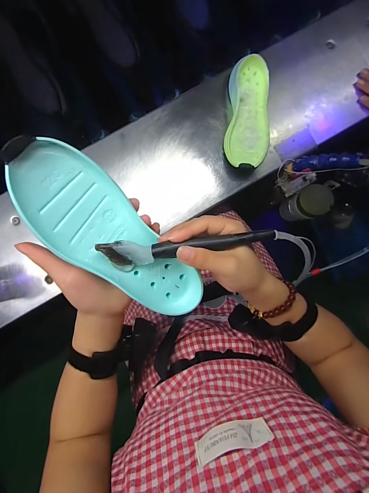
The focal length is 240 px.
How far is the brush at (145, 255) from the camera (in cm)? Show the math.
Edge pixels: (97, 251), (276, 238)
Actual span across the line of sight ≈ 17.8 cm
Span in the image = √((276 − 97)² + (251 − 238)²) = 179 px
Distance from the camera = focal length × actual span / span in the image = 240 × 17.8 / 179 = 23.9 cm
